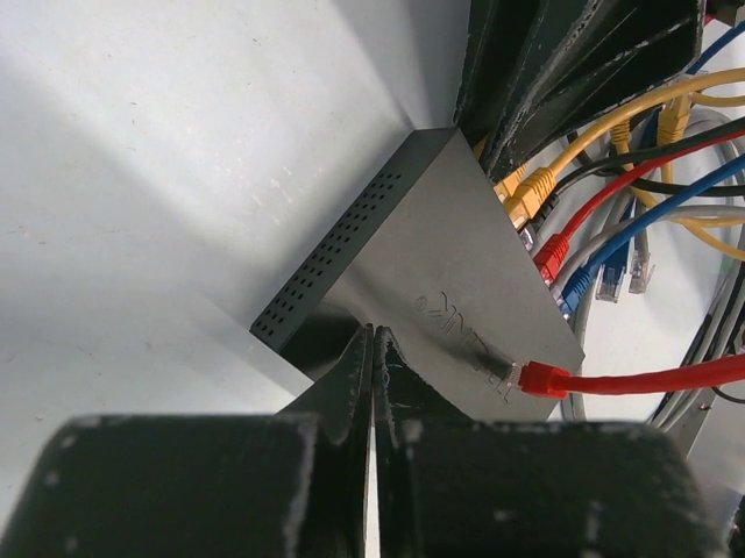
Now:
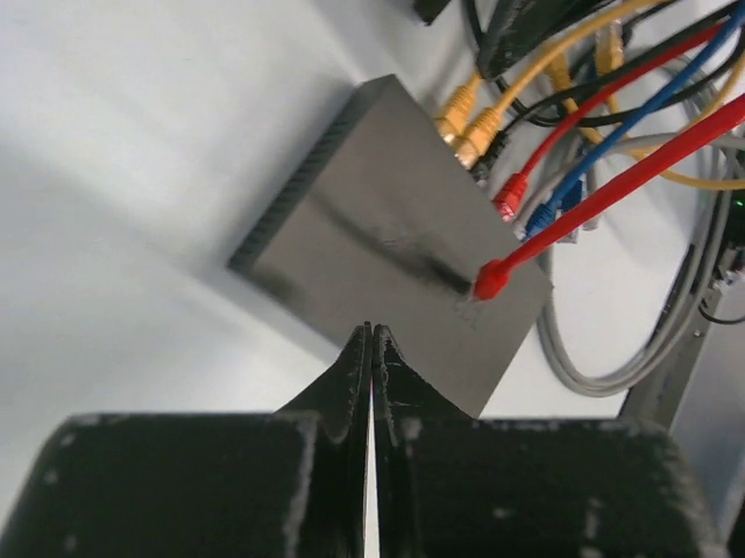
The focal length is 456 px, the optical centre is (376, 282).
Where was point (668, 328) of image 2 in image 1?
[678, 398]
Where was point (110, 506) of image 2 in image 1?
on the gripper
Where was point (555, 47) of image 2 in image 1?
[625, 111]
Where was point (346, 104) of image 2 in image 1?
[397, 150]
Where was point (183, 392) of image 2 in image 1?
hidden
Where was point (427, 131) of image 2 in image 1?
[484, 190]
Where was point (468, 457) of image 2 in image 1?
on the gripper
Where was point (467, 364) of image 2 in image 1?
hidden
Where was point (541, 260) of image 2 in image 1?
[574, 322]
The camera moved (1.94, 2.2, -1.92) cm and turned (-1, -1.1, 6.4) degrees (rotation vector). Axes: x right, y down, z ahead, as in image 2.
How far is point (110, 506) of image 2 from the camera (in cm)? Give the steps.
In image 1: it moves with the camera, so can't triangulate
Depth ≈ 3.1 cm
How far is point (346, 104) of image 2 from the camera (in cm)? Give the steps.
In image 1: (397, 150)
Lens distortion: small
With the camera's turn undone = (397, 150) rotated by (1, 1.1, -6.4) degrees = (391, 139)
Shift in x = 391 − 346 = 45 px
Pixels from centre = 391 − 376 = 15 px
Depth = (focal length × move right − pixels from centre × move ahead) ÷ shift = (456 × 1.94 − 15 × (-1.92)) ÷ 45 = (884.64 − (-28.8)) ÷ 45 = 913.44 ÷ 45 = 20.3 cm
